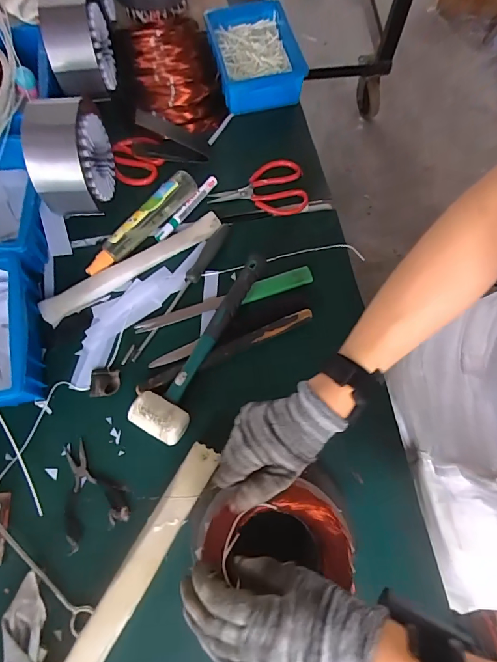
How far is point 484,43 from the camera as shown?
1796mm

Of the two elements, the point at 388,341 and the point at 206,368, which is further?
the point at 206,368

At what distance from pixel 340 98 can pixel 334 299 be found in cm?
130.0

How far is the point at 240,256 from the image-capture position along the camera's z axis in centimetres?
59.0

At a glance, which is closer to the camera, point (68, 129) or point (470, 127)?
point (68, 129)

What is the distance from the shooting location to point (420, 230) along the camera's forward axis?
140.6 centimetres

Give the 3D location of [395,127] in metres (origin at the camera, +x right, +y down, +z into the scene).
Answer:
(0.617, -0.853, 1.674)

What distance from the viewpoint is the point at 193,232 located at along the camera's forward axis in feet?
1.943

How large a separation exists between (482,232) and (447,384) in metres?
0.200

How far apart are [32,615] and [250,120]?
796 mm

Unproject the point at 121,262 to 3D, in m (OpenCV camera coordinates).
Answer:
(-0.194, -0.103, 0.575)

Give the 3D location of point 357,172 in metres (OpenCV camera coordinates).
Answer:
(0.435, -0.631, 1.573)

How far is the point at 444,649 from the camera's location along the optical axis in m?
0.255

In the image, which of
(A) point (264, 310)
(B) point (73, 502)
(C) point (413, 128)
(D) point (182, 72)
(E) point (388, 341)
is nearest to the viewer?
(E) point (388, 341)

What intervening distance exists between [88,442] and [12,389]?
0.118 metres

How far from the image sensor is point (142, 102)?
0.663 m

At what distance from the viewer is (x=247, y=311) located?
1.844ft

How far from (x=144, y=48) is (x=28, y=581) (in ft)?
2.793

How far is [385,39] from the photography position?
141.0 centimetres

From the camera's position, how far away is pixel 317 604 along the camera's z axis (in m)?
0.273

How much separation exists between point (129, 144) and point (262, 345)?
1.370ft

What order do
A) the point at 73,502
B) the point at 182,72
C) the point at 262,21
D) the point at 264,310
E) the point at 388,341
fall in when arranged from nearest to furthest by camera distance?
the point at 388,341
the point at 73,502
the point at 264,310
the point at 182,72
the point at 262,21

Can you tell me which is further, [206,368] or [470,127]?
[470,127]
